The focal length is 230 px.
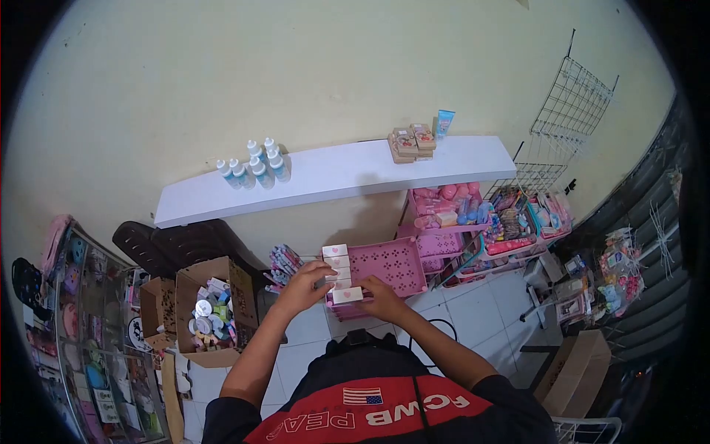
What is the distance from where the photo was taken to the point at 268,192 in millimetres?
567

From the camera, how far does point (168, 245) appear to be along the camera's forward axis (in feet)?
2.85

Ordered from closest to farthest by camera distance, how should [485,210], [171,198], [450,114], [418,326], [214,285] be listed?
1. [418,326]
2. [450,114]
3. [171,198]
4. [485,210]
5. [214,285]

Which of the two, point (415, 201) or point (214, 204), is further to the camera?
point (415, 201)

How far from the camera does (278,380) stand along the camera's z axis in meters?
1.09

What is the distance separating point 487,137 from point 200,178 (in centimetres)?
94.2

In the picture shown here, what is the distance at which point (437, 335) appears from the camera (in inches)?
16.15

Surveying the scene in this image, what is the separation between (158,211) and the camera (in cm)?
57.7

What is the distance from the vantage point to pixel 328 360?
47.6 cm

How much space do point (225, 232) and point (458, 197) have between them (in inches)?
38.34

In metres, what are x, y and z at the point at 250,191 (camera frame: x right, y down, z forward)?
(-0.267, -0.068, 0.568)

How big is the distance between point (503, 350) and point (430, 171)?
4.908ft

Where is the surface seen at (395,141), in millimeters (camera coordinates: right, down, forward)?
(117, -194, 557)

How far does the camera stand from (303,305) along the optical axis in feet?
1.46

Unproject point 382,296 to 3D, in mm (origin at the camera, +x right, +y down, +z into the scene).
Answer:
(73, 176, 484)

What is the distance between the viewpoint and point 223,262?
3.244ft

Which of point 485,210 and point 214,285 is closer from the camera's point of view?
point 485,210

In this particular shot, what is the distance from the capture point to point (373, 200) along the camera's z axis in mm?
892

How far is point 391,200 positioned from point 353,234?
30.1 centimetres

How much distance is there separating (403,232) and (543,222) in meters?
0.79

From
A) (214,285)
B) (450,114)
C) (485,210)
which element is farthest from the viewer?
(214,285)

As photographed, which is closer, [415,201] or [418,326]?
[418,326]

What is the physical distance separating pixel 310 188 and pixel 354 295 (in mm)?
280
